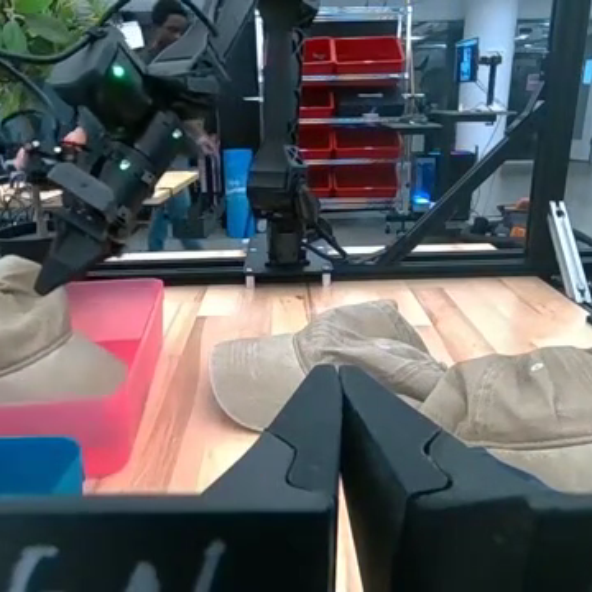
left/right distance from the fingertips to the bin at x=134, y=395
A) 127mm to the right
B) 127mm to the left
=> B
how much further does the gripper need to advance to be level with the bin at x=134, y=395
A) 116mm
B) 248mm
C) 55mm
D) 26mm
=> B
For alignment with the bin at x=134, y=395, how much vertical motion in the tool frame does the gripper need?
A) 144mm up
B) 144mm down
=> B
